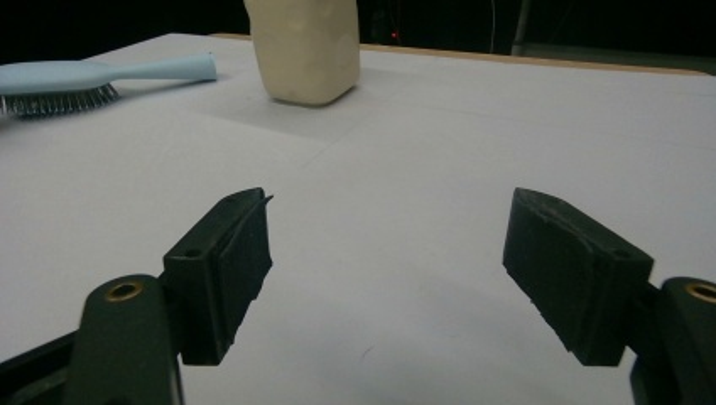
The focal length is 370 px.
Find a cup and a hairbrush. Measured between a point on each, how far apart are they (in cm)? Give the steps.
Cup: at (306, 46), depth ≈ 30.6 cm
Hairbrush: at (83, 80), depth ≈ 36.7 cm
Difference across the image ≈ 23.3 cm
Depth difference = 36.7 − 30.6 = 6.1 cm
Total distance = √(difference across the image² + depth difference²) = √(23.3² + 6.1²) = 24.1 cm
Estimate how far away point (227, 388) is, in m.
0.14
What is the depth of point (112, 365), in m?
0.05
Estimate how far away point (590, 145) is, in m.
0.26
